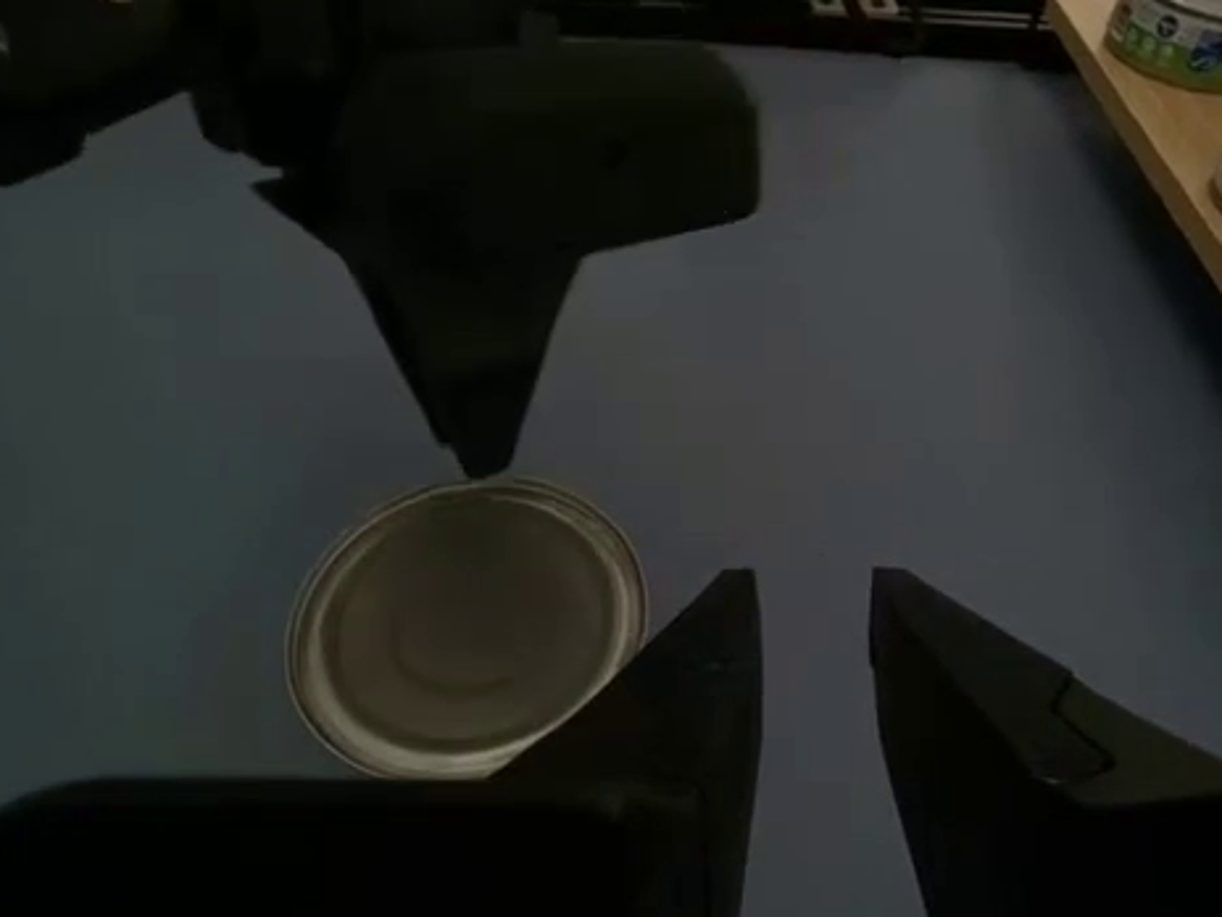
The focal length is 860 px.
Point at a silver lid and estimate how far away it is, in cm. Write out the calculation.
Pixel: (470, 620)
Edge pixels: (316, 731), (603, 516)
Apparent size = √((603 - 316)² + (731 - 516)²) = 359 px
True size ≈ 8.6 cm
Distance from the camera = focal length · true size / apparent size = 860 · 8.6 / 359 = 20.6 cm
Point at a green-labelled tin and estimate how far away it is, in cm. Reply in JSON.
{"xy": [1202, 32], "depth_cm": 38.1}
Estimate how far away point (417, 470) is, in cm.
27.6
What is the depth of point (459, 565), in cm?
22.6
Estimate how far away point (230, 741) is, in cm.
21.6
